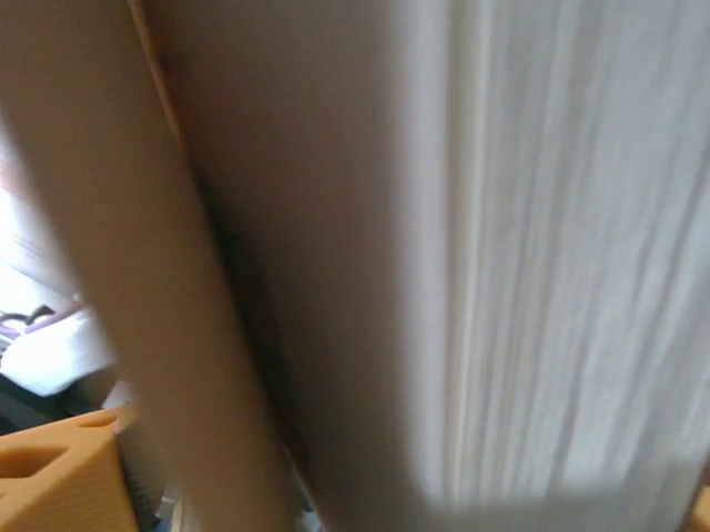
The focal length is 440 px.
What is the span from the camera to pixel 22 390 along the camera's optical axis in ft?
1.314

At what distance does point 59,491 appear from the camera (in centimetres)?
6.1

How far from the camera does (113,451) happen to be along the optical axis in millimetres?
73

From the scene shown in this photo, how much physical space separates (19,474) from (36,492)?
0.019 meters

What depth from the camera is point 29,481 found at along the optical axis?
61mm

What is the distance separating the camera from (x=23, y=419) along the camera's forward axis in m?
0.410

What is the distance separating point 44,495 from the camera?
0.058 m

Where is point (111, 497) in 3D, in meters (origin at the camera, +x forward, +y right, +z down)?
(0.073, -0.041, 0.039)

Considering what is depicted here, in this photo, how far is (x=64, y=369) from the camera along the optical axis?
0.385m

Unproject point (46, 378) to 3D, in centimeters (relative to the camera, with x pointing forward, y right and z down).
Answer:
(39.1, -27.7, 10.4)

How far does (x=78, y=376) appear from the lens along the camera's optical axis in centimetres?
39.6

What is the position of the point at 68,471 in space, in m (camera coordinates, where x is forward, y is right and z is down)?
(0.063, -0.041, 0.030)

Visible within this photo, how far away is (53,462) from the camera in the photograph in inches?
2.64
